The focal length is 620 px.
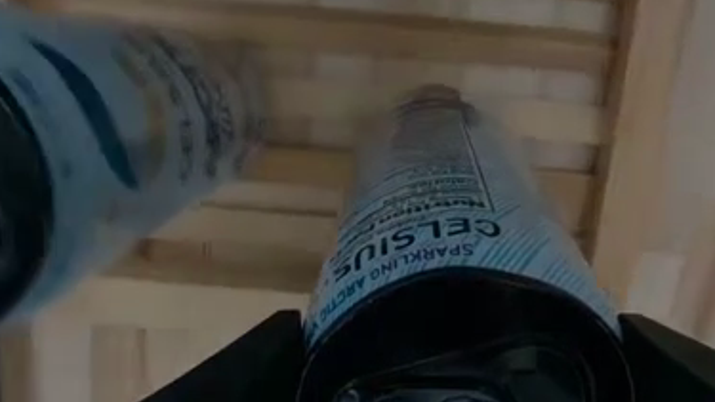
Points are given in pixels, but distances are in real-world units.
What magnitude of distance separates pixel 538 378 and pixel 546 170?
164 mm

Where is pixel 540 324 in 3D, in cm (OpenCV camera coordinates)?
(2.7, 1.9, 8.9)

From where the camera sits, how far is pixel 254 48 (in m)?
0.25

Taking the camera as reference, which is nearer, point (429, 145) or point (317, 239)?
point (429, 145)

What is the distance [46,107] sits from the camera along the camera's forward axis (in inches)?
4.00

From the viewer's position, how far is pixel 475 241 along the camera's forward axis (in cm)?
9.5

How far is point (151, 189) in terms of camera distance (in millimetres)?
133

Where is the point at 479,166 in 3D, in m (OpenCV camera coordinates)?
(0.026, -0.007, 0.129)

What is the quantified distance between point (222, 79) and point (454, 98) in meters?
0.09

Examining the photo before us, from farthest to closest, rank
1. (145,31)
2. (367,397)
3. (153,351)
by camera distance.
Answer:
(153,351) > (145,31) > (367,397)

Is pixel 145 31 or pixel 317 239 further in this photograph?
pixel 317 239

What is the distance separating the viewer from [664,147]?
9.43 inches

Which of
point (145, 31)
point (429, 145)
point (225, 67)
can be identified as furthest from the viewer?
point (225, 67)

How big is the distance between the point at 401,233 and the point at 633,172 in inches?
6.27

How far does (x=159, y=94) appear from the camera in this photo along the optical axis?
14.1cm

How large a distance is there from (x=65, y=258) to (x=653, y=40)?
0.661 feet

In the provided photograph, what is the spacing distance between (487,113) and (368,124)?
47 mm

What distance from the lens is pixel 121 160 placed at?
0.386ft

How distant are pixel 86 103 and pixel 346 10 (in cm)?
14.6

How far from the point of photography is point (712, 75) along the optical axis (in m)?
0.23

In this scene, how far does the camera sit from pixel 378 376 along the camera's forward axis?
0.09 m

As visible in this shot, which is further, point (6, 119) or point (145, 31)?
point (145, 31)

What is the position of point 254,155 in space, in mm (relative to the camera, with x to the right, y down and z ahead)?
(-38, -17, 240)
